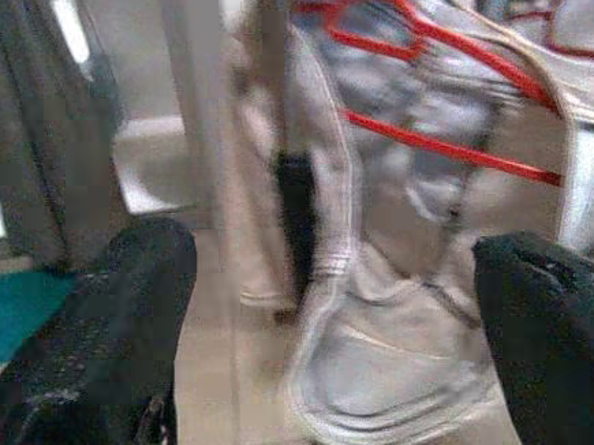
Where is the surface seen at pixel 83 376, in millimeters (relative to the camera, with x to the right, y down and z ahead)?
(-24, 18, 64)

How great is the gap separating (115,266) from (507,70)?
1.007 ft

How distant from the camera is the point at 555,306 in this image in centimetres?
7.6

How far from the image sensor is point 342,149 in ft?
1.137

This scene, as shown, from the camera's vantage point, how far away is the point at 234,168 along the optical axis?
48.3 centimetres

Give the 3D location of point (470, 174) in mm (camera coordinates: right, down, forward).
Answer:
(120, -34, 385)

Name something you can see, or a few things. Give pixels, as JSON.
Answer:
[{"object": "garment", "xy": [433, 223]}]

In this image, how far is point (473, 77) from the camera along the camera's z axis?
357 mm

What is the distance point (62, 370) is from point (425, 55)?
347 millimetres

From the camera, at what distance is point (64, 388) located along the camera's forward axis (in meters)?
0.061

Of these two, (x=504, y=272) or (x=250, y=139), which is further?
(x=250, y=139)

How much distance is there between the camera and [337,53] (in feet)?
1.284

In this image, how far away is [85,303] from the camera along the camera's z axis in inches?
2.69

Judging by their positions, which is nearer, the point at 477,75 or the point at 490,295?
the point at 490,295

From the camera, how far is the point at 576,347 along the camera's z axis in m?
0.071

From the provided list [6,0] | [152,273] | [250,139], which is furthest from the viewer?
[6,0]

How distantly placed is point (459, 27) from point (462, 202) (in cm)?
11.8

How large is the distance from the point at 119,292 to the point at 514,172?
317 millimetres
